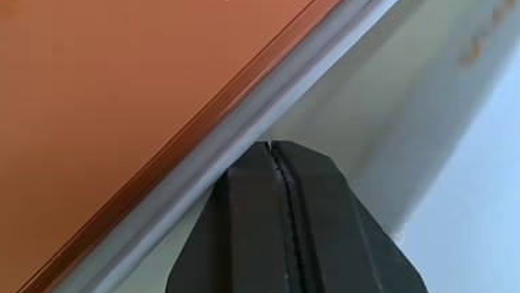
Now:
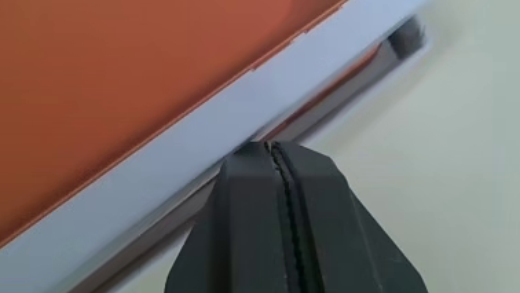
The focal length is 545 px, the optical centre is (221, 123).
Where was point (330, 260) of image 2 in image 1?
on the gripper
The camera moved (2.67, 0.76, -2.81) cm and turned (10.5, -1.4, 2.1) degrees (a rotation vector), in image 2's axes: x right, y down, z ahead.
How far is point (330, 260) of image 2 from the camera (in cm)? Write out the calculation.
In image 1: it moves with the camera, so can't triangulate
Depth ≈ 6.4 cm
